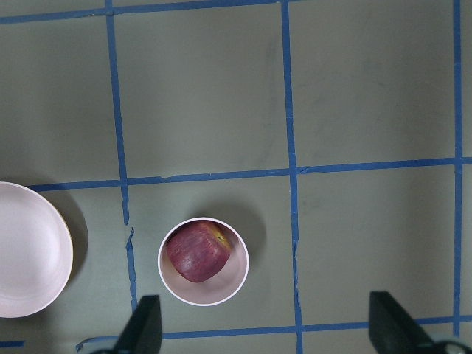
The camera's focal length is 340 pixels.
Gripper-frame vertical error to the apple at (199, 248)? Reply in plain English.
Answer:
You'd move 2.7 in down.
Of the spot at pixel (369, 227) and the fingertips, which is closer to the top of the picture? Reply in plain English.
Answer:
The spot at pixel (369, 227) is nearer the top of the picture than the fingertips.
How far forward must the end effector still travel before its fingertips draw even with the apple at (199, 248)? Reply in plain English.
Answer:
Still 11.6 in.
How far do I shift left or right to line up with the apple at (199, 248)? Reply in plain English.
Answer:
2.6 in to the left, more or less.
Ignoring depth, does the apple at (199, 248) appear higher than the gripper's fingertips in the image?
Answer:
Yes.
